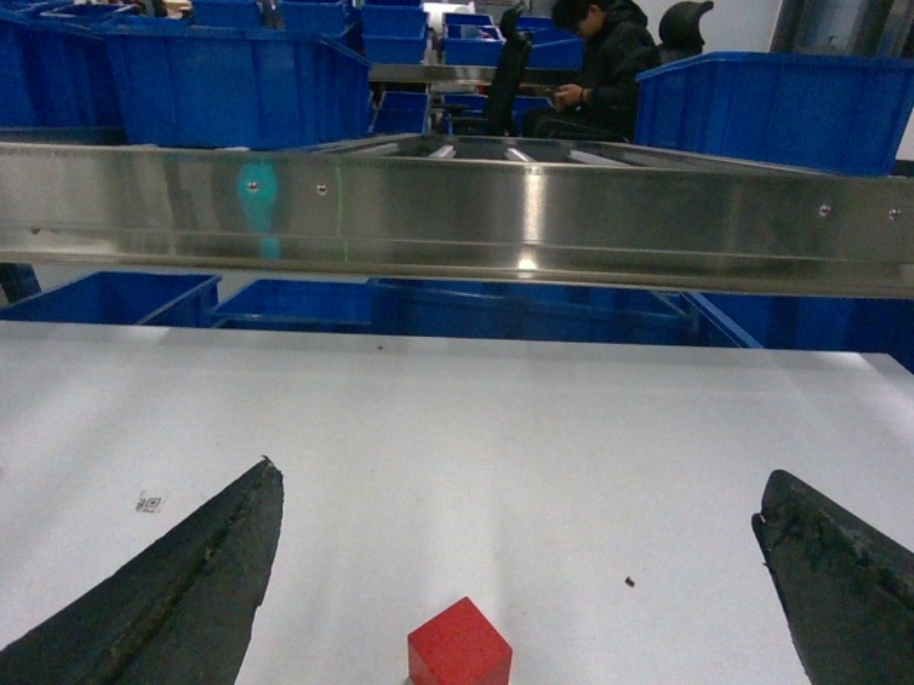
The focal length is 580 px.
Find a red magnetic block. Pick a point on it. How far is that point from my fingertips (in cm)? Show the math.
Where the fingertips would meet: at (518, 484), depth ≈ 10.1 cm
Red magnetic block: at (460, 642), depth ≈ 25.0 cm
Ahead = object depth − fingertip depth = 25.0 − 10.1 = 14.9 cm
Right of the fingertips ≈ -1.2 cm
Down from the fingertips ≈ 10.4 cm
Total distance = √(ahead² + right² + down²) = √(14.9² + (-1.2)² + 10.4²) = 18.2 cm
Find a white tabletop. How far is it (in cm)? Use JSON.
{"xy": [571, 441], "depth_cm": 44.1}
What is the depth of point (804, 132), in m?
0.896
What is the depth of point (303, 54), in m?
0.862
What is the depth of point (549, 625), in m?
0.305
